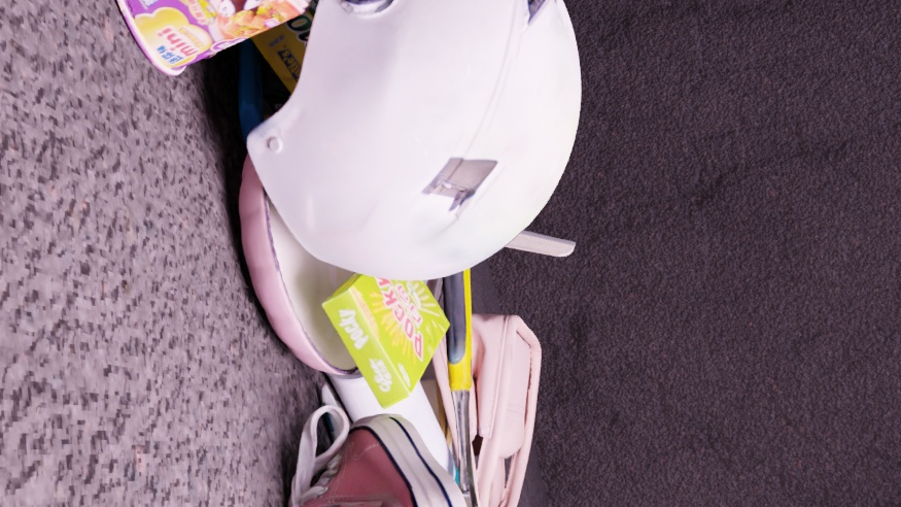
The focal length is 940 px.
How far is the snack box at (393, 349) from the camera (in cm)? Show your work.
Endpoints: (350, 277), (416, 388)
Physical size ≈ 9.6 cm
Apparent size = √((416 − 350)² + (388 − 277)²) = 129 px
Distance from the camera = focal length × physical size ÷ apparent size = 940 × 9.6 ÷ 129 = 70.0 cm
